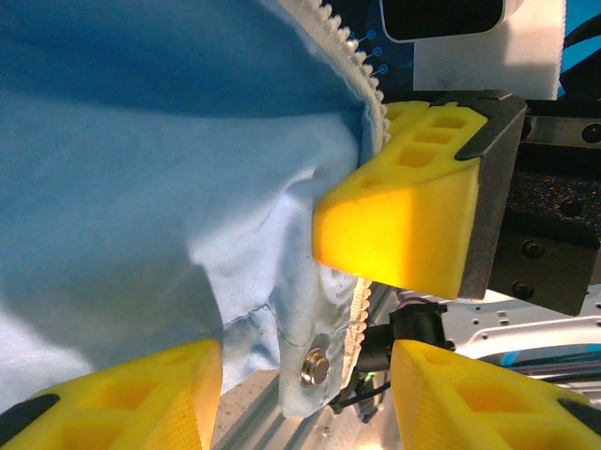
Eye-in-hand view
In this picture, how far from the camera is the spot at pixel <323, 34>?
a: 8 cm
b: 5 cm
c: 11 cm
d: 15 cm
Answer: a: 8 cm
What's the range from the camera to the zipper strip located at <362, 70>?
a: 17 cm
b: 36 cm
c: 8 cm
Answer: c: 8 cm
Report the depth value at the metal snap located at <316, 366>.
a: 10 cm
b: 2 cm
c: 21 cm
d: 4 cm
Answer: a: 10 cm
Between the spot at pixel <240, 323> and the zipper strip located at <362, 70>, how far is it?
a: 14 cm
b: 7 cm
Answer: b: 7 cm
Say the depth of the spot at pixel <570, 310>.
a: 8 cm
b: 12 cm
c: 6 cm
Answer: b: 12 cm
What distance is the spot at pixel <581, 146> from the camera at?
a: 16 cm
b: 5 cm
c: 8 cm
d: 11 cm
Answer: d: 11 cm
Find the depth of the spot at pixel <240, 323>.
a: 10 cm
b: 7 cm
Answer: a: 10 cm
Tell me how far into the scene the spot at pixel <558, 137> sits, measured from the camera.
a: 6 cm
b: 12 cm
c: 24 cm
Answer: b: 12 cm
